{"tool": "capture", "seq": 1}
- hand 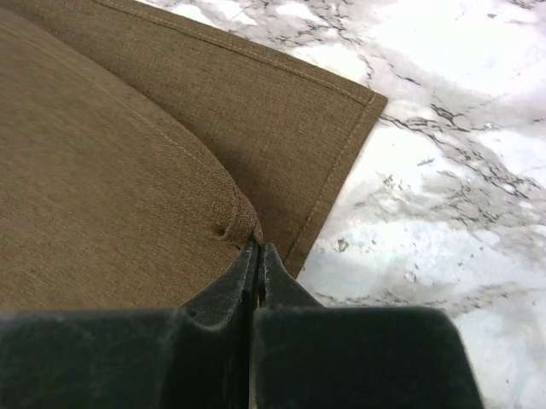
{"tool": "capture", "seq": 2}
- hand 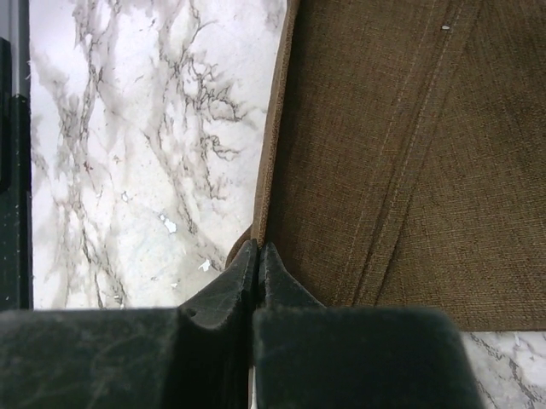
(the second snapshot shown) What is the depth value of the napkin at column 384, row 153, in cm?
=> 17.0
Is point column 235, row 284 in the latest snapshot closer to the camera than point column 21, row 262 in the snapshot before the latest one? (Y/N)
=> Y.
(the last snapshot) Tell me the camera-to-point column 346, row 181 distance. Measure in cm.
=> 17.4
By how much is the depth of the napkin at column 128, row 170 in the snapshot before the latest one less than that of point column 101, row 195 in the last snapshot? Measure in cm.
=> 6.7
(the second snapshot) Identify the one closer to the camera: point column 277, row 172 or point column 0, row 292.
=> point column 277, row 172
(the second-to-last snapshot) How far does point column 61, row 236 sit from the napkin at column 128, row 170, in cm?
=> 6.0
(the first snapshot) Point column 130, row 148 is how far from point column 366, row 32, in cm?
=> 15.5
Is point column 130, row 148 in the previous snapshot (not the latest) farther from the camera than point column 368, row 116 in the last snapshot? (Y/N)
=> Y.
